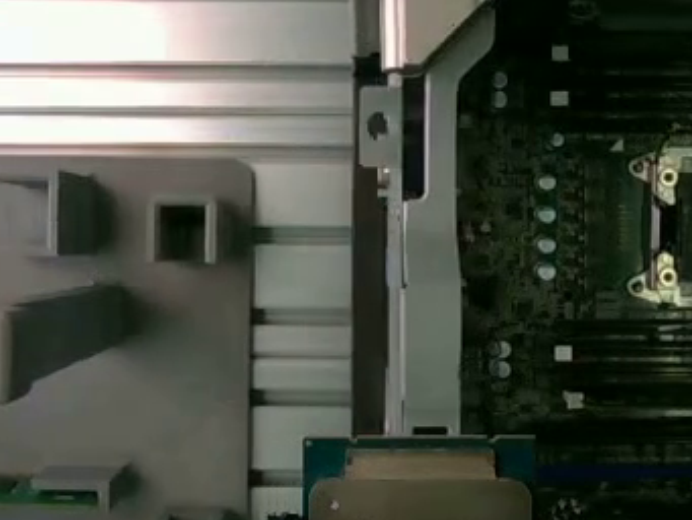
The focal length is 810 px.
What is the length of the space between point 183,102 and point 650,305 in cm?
24.4

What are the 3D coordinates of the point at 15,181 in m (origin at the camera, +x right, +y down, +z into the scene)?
(-0.150, -0.036, 0.368)

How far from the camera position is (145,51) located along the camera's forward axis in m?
0.394

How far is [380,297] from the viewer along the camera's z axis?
37.6 centimetres

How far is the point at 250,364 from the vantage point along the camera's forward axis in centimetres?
39.4

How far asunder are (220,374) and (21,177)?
129 millimetres

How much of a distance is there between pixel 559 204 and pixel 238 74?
0.167 meters

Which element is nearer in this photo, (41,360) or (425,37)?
(425,37)

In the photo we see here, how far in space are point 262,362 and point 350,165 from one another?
0.105m

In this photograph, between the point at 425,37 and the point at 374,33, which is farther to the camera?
the point at 374,33

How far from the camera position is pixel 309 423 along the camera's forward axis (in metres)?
0.399

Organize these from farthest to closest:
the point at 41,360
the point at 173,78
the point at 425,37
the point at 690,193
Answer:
the point at 173,78, the point at 690,193, the point at 41,360, the point at 425,37

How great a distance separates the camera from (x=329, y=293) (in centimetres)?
39.6

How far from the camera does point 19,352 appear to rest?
0.263 metres

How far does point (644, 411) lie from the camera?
0.375 metres

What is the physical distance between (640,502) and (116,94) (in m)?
0.305

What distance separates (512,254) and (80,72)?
8.99 inches

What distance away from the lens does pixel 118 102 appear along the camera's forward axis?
395mm

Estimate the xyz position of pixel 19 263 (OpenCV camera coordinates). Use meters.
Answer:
(-0.157, 0.001, 0.392)

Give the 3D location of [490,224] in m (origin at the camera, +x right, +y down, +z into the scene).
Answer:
(0.067, -0.017, 0.374)

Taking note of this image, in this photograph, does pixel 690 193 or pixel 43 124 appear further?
pixel 43 124

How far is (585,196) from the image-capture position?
1.212 feet

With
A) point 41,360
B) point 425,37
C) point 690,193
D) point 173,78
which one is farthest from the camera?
point 173,78
